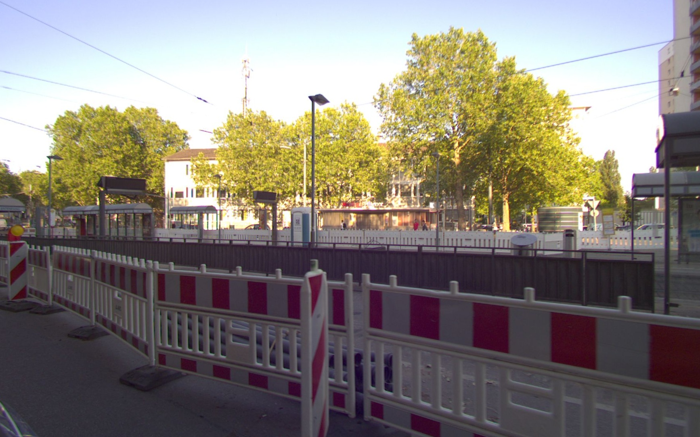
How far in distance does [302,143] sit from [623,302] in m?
50.4

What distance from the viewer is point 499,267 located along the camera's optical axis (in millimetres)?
7436

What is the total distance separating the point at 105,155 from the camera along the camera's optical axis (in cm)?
6430

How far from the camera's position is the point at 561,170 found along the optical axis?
4119cm

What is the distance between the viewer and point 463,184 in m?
37.2

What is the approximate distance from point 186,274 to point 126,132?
69.4 meters

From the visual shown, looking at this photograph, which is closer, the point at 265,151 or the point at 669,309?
the point at 669,309

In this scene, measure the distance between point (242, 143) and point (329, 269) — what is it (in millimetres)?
42469

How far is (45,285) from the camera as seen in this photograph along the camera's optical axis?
6.72 meters

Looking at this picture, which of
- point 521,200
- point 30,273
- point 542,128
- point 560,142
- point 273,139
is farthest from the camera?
point 521,200

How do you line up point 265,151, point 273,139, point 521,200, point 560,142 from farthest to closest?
point 521,200 → point 273,139 → point 265,151 → point 560,142

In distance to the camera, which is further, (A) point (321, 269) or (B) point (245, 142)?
(B) point (245, 142)

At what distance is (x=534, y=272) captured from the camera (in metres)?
7.15

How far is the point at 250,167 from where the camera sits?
50.1 metres

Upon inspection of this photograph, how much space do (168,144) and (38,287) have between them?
7768 centimetres

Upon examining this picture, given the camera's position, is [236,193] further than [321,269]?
Yes

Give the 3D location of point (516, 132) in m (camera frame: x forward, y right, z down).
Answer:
(34.38, 13.81, -7.00)

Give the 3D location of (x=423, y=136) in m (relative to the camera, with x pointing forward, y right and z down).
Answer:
(34.74, 6.24, -6.81)

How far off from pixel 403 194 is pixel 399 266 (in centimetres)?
5976

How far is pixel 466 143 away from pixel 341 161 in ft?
62.3

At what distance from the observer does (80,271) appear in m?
5.49

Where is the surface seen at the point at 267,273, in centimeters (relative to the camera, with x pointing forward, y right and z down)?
(1037, -216, 141)

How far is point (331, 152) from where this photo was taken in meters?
50.1
